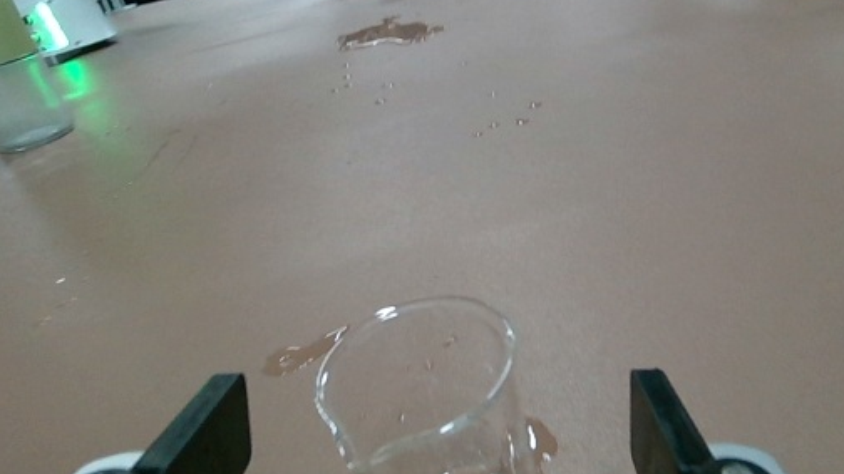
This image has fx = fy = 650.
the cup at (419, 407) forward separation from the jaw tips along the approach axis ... 2.2 inches
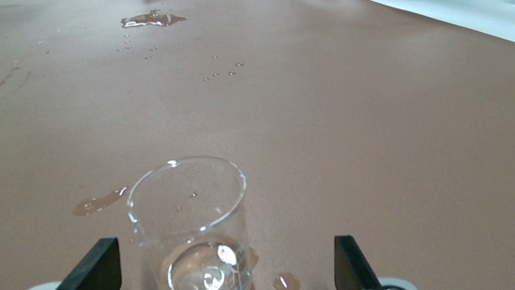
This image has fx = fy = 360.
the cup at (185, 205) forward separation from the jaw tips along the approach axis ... 2.4 inches
